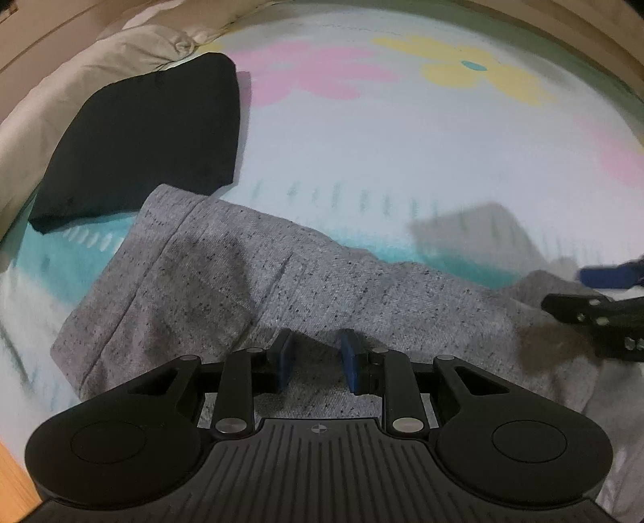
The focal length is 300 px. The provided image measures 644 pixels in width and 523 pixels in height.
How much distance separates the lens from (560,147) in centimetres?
28.6

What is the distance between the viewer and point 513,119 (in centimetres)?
31.0

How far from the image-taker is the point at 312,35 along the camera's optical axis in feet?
1.480

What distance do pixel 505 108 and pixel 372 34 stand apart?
31.3 centimetres

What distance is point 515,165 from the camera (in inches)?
10.37

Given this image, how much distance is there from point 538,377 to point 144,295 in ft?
0.787

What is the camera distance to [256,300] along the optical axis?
0.157m

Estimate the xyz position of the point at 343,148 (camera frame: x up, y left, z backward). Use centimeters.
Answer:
(12.5, -2.4, -28.5)

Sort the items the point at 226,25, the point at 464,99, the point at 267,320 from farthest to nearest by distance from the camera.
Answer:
the point at 226,25, the point at 464,99, the point at 267,320

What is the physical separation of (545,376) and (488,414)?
0.125m

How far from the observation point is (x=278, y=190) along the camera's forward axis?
0.262 metres

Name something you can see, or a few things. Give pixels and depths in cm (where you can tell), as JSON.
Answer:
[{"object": "beige pillow", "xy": [81, 73]}, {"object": "folded black garment", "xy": [145, 133], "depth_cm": 26.9}, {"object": "white bed cover", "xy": [403, 141], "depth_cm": 28.6}]

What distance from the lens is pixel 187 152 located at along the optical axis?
0.877ft

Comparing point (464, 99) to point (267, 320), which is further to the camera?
point (464, 99)

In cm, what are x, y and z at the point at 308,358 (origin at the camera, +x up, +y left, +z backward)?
(-4.3, 0.5, -14.6)

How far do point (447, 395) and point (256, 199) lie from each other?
228mm

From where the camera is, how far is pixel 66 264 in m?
0.205

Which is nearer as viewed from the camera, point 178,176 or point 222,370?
point 222,370
